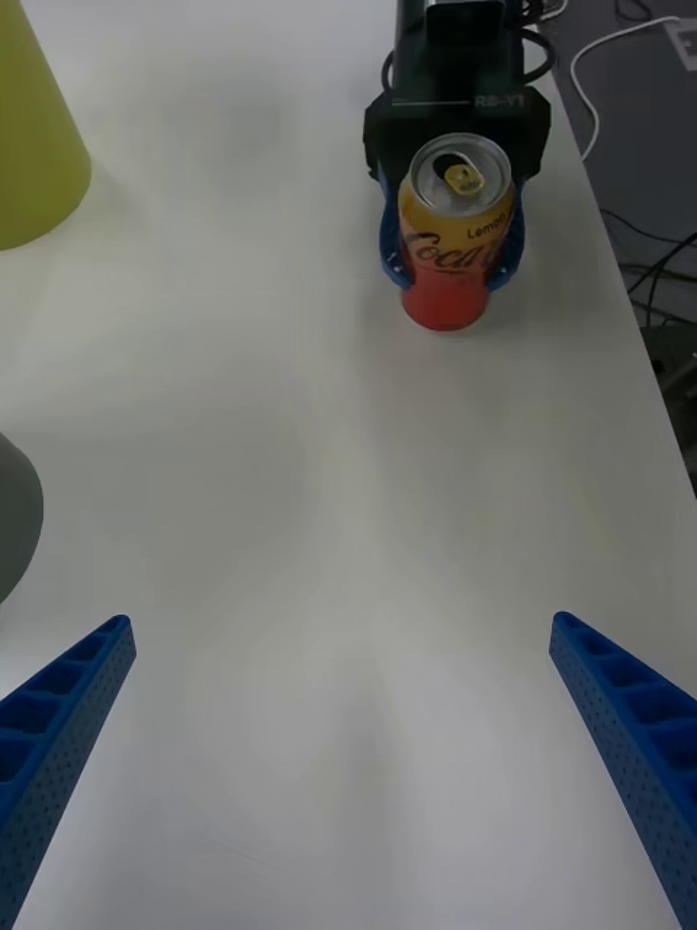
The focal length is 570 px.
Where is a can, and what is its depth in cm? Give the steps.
Pixel: (456, 240)
Endpoints: (399, 214), (499, 247)
Size in the image = sqrt((499 - 399)**2 + (247 - 214)**2) = 105 px
Actual size ~ 5.8 cm
Distance = focal length * actual size / size in the image = 570 * 5.8 / 105 = 31.5 cm
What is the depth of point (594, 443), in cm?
36.0
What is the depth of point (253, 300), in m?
0.43
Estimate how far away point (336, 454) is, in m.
0.38
